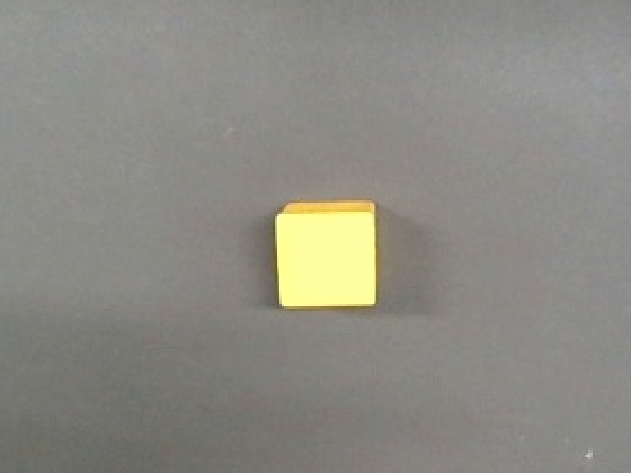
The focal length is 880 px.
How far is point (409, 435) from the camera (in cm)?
51.8
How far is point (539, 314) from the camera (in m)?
0.502
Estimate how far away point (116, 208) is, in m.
0.495
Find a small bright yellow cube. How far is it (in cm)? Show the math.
Location: (323, 237)
Edges: (325, 203), (325, 307)
Size in the image = 307 - 203 = 104 px
Actual size ~ 5.3 cm
Distance = focal length * actual size / size in the image = 880 * 5.3 / 104 = 44.8 cm
